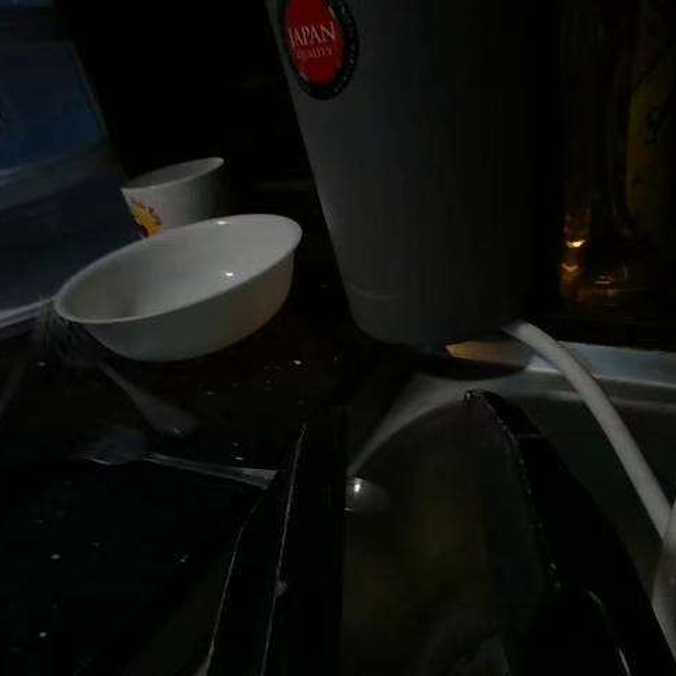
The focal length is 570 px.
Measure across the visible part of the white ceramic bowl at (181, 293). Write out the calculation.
Physical span ~ 12.9 cm
Opposite edges: (73, 323), (293, 263)
Apparent span = sqrt((293 - 73)**2 + (323 - 263)**2) = 228 px
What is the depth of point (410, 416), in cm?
30.9
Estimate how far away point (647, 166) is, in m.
0.276
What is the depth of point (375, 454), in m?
0.292
